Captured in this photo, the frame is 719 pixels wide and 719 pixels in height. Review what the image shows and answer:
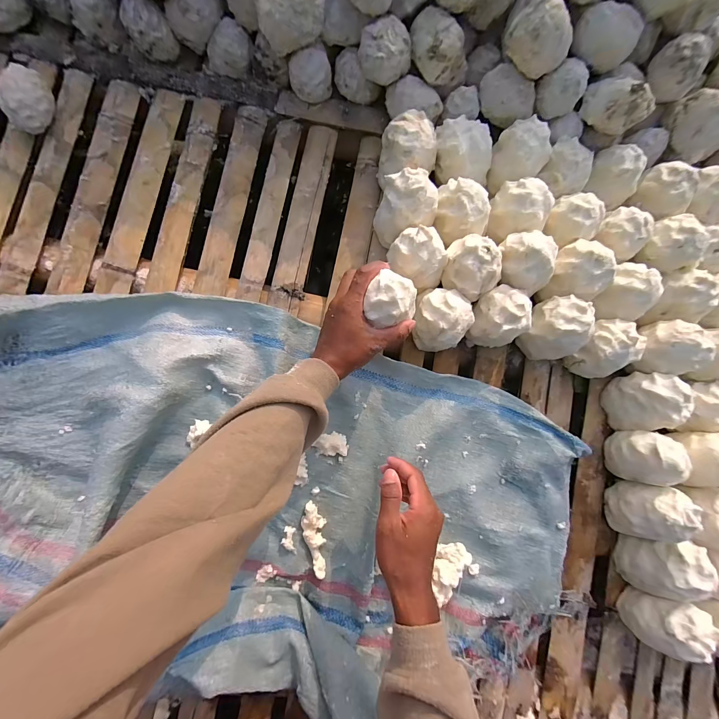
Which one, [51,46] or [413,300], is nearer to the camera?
[413,300]

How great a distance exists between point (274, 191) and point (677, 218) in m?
0.621

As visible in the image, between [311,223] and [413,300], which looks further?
[311,223]

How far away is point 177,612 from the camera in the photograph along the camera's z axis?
0.680 ft

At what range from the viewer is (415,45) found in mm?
467

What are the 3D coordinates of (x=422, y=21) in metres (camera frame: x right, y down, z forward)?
(0.089, -0.472, 0.454)

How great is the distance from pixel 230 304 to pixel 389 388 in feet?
0.914

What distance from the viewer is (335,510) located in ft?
1.648

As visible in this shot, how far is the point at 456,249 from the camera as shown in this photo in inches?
18.20

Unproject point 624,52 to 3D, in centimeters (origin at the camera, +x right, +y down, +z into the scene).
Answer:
(36.5, -42.3, 44.9)

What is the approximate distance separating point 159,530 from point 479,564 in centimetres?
46.4

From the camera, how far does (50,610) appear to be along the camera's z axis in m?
0.189

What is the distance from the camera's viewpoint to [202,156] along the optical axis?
534mm

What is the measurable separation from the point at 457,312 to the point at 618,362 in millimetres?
264

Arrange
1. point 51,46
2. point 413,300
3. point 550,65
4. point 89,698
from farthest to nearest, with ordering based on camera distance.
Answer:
point 51,46 → point 550,65 → point 413,300 → point 89,698

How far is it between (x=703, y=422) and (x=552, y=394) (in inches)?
7.94

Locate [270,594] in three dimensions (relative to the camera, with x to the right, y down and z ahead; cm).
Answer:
(-13.0, 34.2, 47.5)

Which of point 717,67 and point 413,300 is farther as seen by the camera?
point 717,67

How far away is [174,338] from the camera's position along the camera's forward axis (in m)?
0.476

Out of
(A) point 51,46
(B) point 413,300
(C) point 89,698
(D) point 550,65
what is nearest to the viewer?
(C) point 89,698

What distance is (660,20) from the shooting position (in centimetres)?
45.6

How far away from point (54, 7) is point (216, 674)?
966 mm

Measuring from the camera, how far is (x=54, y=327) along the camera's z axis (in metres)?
0.456
